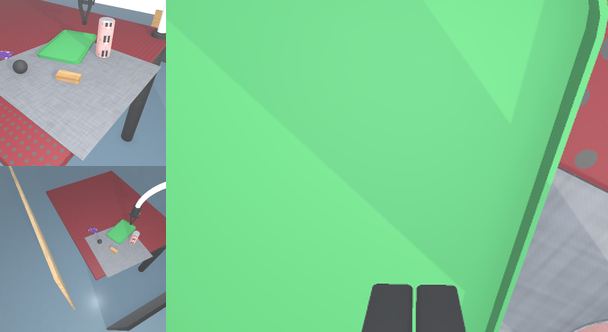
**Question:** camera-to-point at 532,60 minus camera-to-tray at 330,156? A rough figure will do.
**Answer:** I'd say -2 cm.

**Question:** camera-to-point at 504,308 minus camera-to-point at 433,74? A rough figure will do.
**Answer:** I'd say 4 cm.

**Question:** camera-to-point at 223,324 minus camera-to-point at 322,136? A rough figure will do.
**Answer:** I'd say 5 cm.

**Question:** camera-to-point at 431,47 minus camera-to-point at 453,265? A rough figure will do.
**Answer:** I'd say -5 cm.

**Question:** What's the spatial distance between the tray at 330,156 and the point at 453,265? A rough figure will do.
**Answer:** Straight line: 7 cm.

